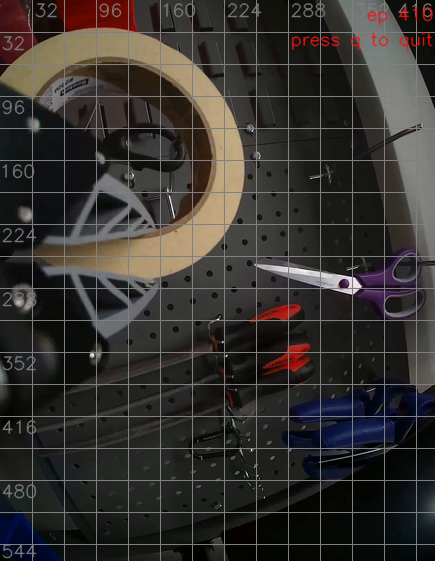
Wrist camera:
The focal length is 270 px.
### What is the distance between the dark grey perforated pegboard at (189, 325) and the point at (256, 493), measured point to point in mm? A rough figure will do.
Straight line: 250 millimetres.

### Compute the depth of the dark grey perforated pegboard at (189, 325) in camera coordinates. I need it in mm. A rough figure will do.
I'd estimate 296 millimetres.

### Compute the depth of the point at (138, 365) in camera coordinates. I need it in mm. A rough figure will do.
The depth is 267 millimetres.

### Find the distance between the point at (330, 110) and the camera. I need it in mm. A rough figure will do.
Maybe 322 millimetres.

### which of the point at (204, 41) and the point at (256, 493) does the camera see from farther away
The point at (256, 493), I'd say.

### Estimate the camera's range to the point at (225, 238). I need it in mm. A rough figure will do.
Looks like 300 millimetres.

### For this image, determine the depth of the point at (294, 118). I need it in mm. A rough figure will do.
Maybe 310 millimetres.

